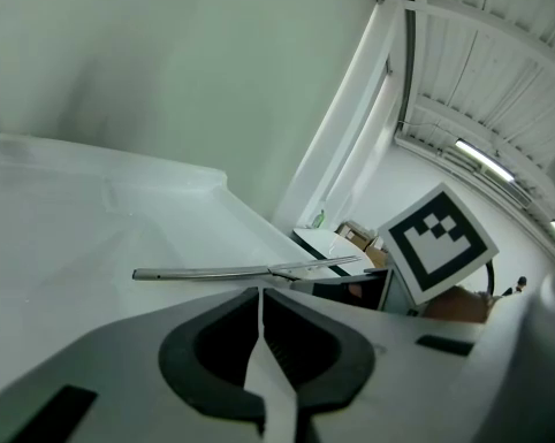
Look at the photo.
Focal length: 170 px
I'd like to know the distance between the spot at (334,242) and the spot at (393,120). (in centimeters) 249.0 cm
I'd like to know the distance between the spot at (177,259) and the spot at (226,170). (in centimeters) 58.6 cm
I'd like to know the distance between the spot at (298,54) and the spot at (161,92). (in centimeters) 63.5 cm
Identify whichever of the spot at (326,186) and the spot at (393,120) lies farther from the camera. the spot at (393,120)
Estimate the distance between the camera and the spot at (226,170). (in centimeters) 70.8 cm
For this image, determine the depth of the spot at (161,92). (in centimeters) 33.9 cm
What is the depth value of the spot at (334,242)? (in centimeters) 168.8 cm
